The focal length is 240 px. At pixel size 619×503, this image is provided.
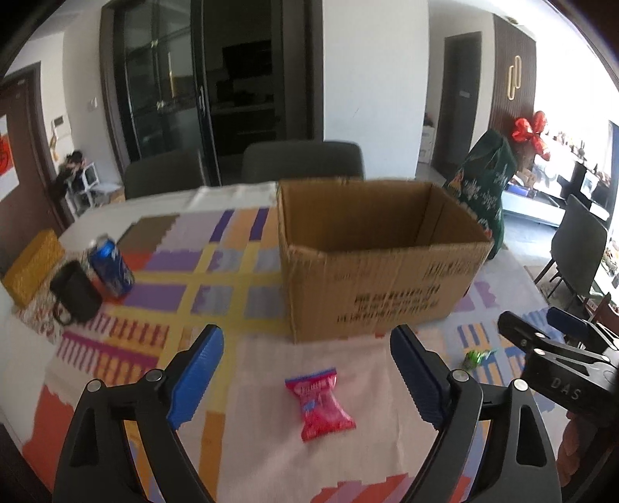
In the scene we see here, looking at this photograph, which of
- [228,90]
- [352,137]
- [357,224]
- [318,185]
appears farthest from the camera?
[228,90]

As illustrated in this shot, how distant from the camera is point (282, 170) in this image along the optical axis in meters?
0.660

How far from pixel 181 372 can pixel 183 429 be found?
21.5 cm

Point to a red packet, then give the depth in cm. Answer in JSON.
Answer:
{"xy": [323, 404], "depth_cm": 20.7}

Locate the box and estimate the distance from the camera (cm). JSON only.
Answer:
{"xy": [381, 255], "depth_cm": 19.0}

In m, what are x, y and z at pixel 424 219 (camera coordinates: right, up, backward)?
(0.187, 0.070, -0.342)

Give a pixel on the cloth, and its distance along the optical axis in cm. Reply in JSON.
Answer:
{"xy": [267, 364], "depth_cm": 26.7}

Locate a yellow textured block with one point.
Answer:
(33, 271)

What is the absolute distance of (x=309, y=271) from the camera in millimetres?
195

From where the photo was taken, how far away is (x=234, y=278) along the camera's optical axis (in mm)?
376

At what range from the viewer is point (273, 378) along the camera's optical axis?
254mm

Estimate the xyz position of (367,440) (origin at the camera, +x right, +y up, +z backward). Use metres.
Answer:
(0.064, -0.187, -0.193)

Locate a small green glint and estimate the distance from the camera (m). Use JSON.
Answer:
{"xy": [477, 355], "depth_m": 0.230}

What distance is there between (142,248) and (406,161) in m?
1.431

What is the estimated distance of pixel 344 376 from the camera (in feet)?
0.833

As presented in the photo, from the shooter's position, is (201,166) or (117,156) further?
(117,156)

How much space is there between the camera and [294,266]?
0.190 metres

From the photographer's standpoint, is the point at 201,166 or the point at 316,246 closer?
the point at 316,246

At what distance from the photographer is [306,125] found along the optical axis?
1.287 m

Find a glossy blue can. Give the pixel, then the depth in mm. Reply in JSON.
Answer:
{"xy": [111, 266], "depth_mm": 299}

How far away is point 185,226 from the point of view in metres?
0.502

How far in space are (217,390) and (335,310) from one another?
0.553 feet

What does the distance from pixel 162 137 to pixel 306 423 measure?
184.2 centimetres
